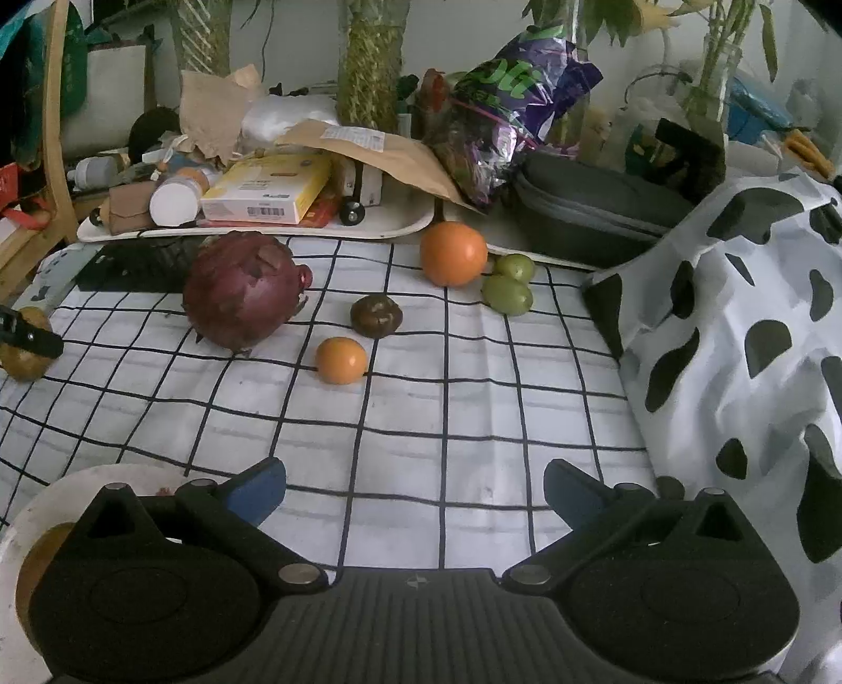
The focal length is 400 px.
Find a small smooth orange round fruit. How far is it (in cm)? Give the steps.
Position in the image: (454, 252)
Edges: (420, 254), (487, 254)
Size in pixels = 487 - 420 = 67 px
Actual size ≈ 5.0 cm
Distance = focal length * actual size / size in pixels = 400 * 5.0 / 67 = 29.9 cm
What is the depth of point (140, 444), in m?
0.19
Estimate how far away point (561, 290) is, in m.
0.32
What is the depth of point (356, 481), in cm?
19.5
